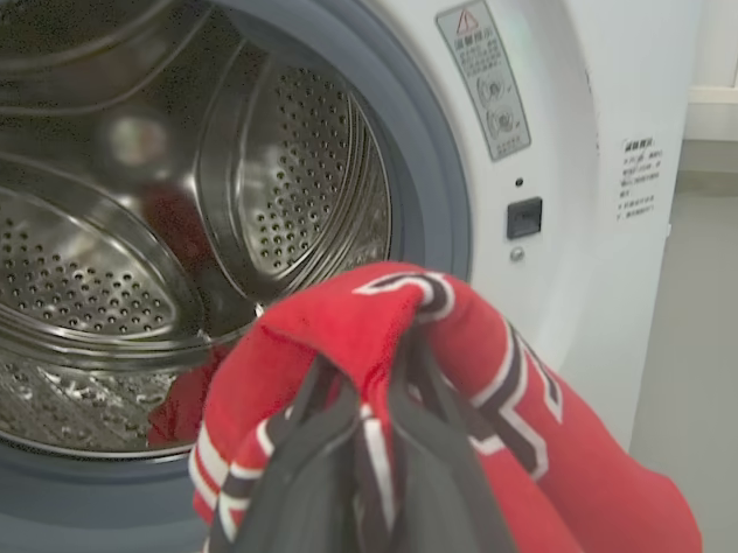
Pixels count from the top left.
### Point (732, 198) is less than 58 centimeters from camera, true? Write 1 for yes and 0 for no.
0

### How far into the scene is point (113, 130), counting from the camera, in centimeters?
60.6 centimeters.

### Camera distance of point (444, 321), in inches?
3.9 inches.

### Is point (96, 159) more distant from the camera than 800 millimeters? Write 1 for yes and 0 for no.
0

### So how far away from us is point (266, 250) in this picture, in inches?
29.0 inches.

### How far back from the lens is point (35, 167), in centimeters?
59.1 centimeters.

